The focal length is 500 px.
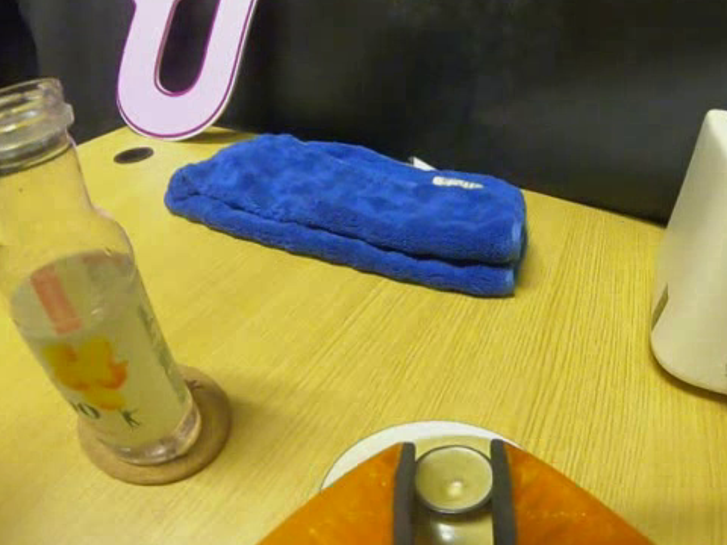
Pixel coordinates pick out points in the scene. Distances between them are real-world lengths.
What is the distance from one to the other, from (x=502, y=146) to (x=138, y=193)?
0.43 meters

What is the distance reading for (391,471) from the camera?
130 millimetres

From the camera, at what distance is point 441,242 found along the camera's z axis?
37.0 cm

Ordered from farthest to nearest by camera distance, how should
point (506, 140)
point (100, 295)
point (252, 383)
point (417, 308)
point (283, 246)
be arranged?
point (506, 140), point (283, 246), point (417, 308), point (252, 383), point (100, 295)

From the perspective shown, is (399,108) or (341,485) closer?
(341,485)

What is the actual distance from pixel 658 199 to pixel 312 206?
1.194 ft

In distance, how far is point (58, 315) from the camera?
0.16 m

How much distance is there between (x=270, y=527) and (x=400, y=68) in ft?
1.77

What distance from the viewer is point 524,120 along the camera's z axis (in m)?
0.49

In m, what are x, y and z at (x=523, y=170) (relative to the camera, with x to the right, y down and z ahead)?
(0.183, -0.135, 0.530)

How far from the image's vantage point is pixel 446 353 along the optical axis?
0.31 metres

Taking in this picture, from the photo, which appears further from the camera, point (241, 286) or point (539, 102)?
point (539, 102)

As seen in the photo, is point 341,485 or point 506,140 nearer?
point 341,485

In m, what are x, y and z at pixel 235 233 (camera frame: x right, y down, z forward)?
(-0.119, -0.039, 0.438)

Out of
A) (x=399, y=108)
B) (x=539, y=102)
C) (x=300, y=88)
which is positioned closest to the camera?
(x=539, y=102)

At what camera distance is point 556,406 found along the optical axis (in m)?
0.26

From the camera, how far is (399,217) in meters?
0.40

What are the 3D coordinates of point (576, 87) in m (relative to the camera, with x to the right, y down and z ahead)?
(0.217, -0.222, 0.439)

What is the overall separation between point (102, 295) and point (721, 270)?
303 millimetres

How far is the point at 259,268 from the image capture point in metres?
0.40

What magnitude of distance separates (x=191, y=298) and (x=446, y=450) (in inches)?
10.96

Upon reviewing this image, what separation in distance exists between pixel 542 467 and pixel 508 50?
1.585 feet

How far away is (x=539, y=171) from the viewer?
1.700 ft
